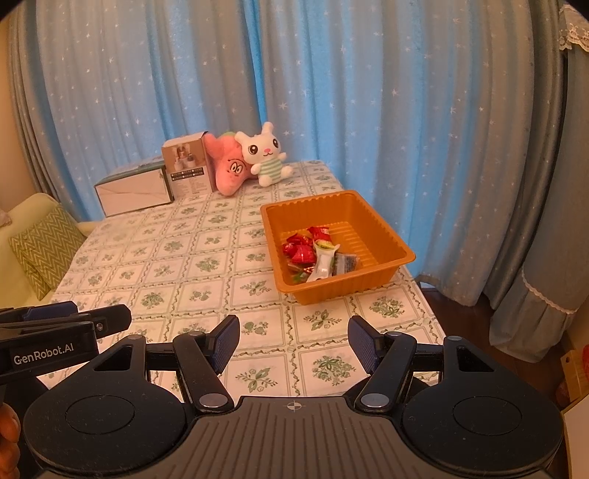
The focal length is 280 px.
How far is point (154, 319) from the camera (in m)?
0.432
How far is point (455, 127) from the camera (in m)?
0.856
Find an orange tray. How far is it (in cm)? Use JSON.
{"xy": [356, 227], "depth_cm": 57.2}
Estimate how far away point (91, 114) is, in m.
0.956
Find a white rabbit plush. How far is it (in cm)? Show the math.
Location: (260, 150)
Endpoints: (246, 162), (280, 146)
Size in the image = √((280 − 246)² + (162 − 146)²) = 38 px
Real size ≈ 11.2 cm
Distance = focal length × real size ÷ size in the image = 280 × 11.2 ÷ 38 = 82.5 cm
